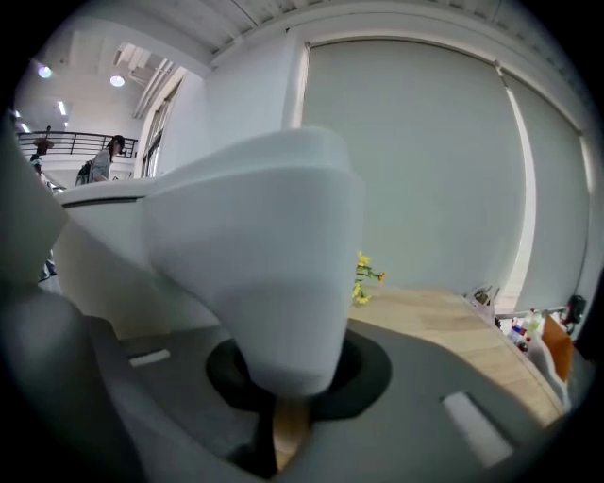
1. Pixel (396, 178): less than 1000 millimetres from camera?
Yep.
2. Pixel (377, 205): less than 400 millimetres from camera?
Nope.
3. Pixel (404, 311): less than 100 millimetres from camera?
Nope.
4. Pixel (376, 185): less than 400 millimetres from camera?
Nope.
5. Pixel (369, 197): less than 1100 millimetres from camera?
Yep.
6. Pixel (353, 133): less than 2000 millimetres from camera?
Yep.
